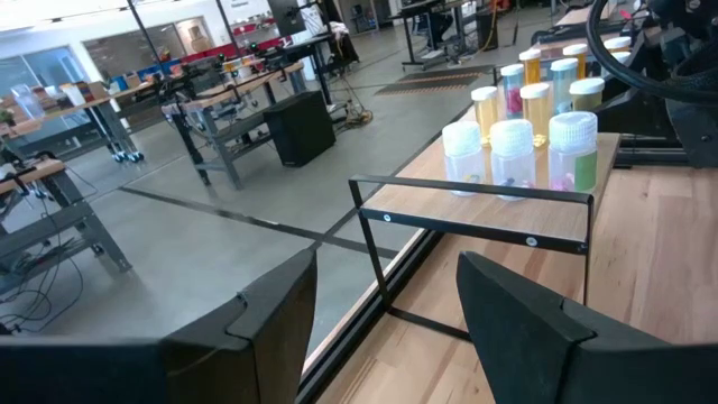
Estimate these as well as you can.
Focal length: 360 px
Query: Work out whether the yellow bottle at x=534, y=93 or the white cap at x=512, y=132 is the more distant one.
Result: the yellow bottle
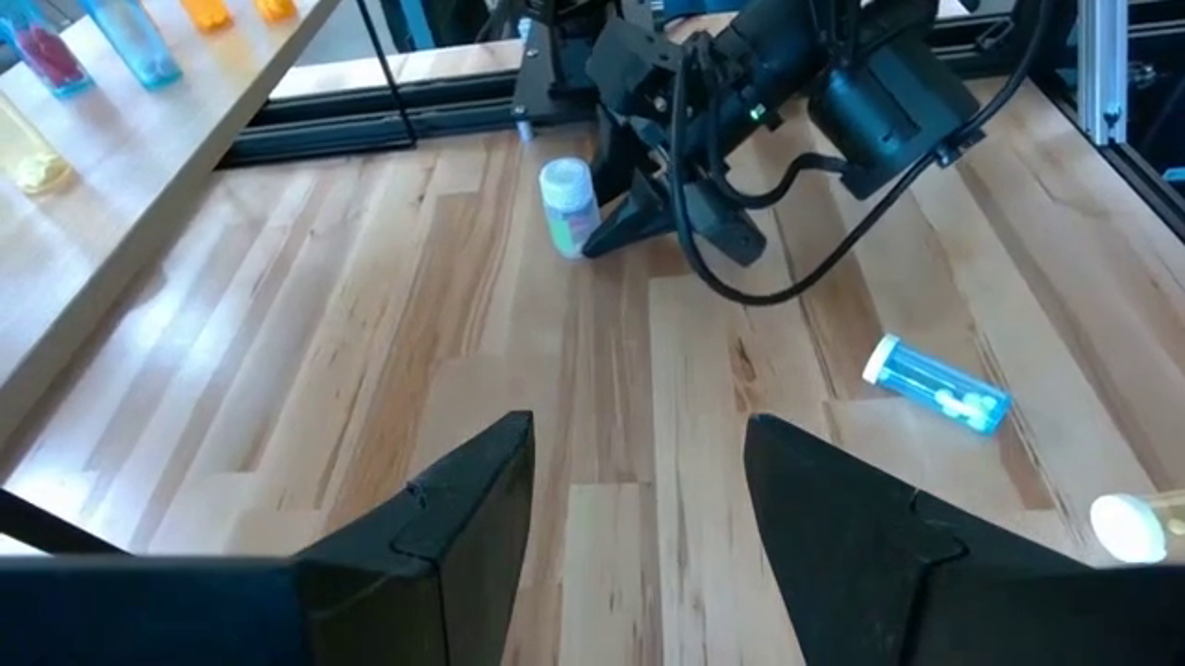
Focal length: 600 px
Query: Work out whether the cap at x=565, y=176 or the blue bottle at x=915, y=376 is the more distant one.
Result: the cap
